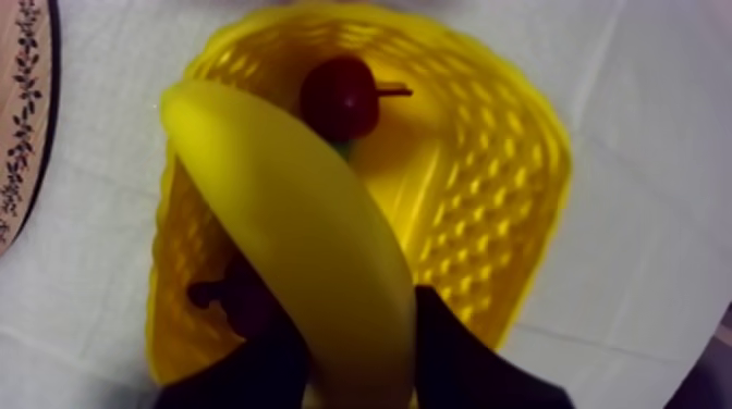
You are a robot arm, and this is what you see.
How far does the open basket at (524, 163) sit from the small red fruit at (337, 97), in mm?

Best guess: 104 mm.

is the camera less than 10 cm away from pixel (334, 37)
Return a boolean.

False

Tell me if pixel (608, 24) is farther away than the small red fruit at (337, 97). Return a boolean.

True

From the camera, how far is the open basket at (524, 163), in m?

Close to 0.215 m.

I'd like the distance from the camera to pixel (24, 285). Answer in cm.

About 23.3 cm from the camera.

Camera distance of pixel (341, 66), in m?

0.212 m from the camera.

